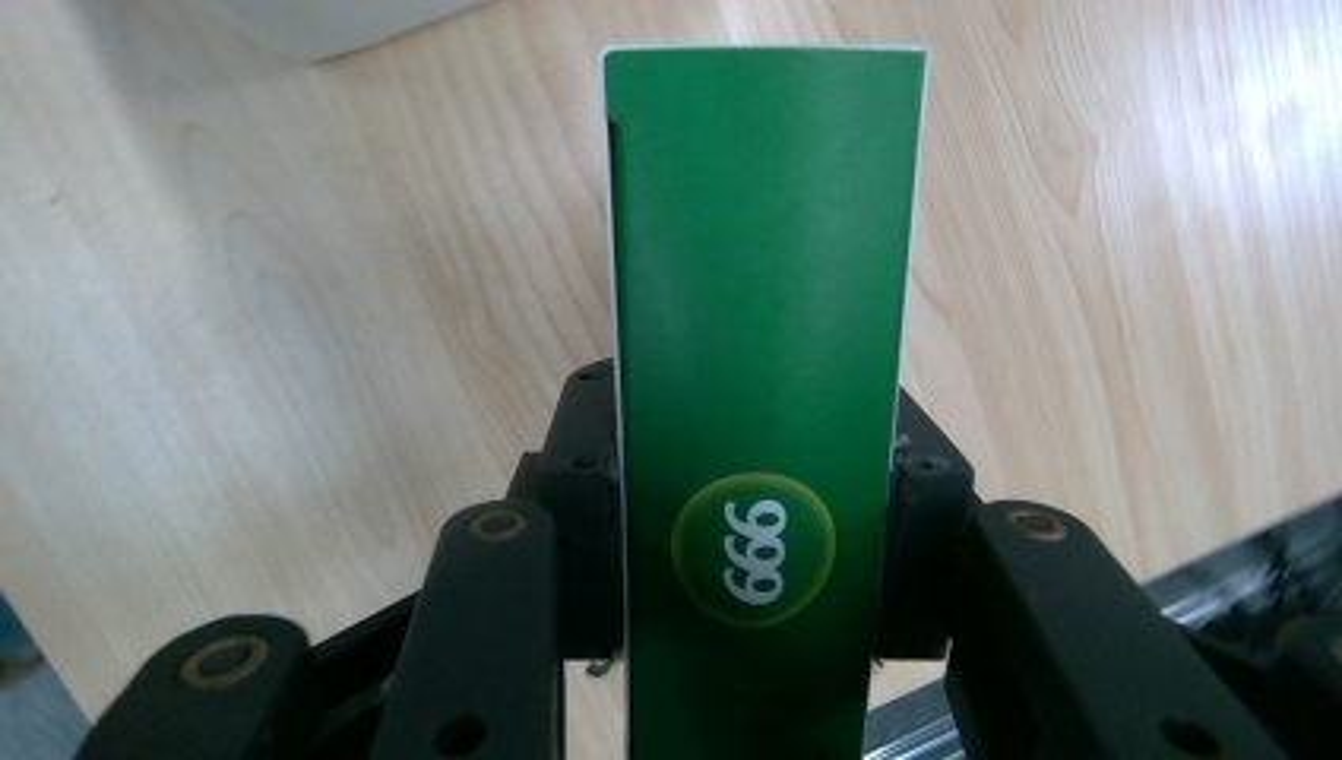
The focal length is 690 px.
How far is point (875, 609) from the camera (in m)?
0.078
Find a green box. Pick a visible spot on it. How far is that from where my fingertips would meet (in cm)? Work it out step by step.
Where the fingertips would meet: at (723, 432), depth ≈ 11.2 cm
Green box: at (761, 134), depth ≈ 6.4 cm
Forward = object depth − fingertip depth = 6.4 − 11.2 = -4.8 cm
Right of the fingertips ≈ 0.0 cm
Down from the fingertips ≈ -3.1 cm
Straight-line distance = √(forward² + right² + down²) = √((-4.8)² + 0.0² + (-3.1)²) = 5.7 cm
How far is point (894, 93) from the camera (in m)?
0.062
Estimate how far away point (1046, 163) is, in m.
0.260
